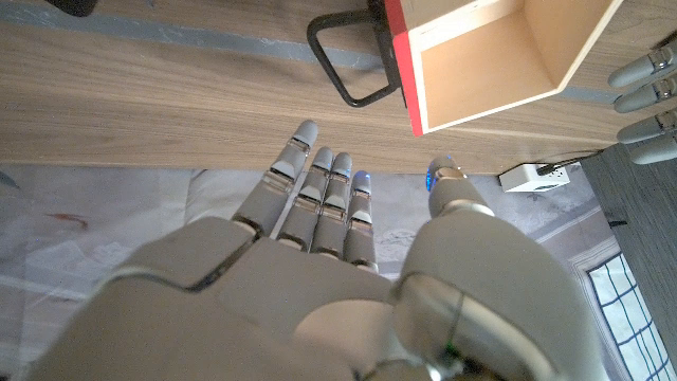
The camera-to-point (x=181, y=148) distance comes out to 370 mm.
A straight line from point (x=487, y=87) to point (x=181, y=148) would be 416 mm long.
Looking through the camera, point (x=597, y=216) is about 666 mm away.
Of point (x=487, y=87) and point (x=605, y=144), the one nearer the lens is point (x=487, y=87).
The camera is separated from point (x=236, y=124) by 331 mm.
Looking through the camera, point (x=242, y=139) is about 363 mm away.
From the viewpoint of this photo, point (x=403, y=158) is 478 mm away.
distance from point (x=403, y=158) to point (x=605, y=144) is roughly 460 mm
